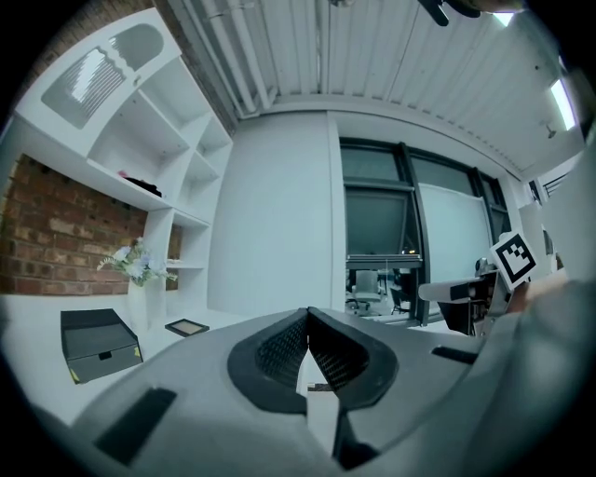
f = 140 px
The spot at (303, 155) sits 1169mm from the camera.
Ranking the spot at (401, 203) and the spot at (172, 270) by depth, the farther comes out as the spot at (401, 203).
The camera sees the spot at (285, 277) at a depth of 979mm.
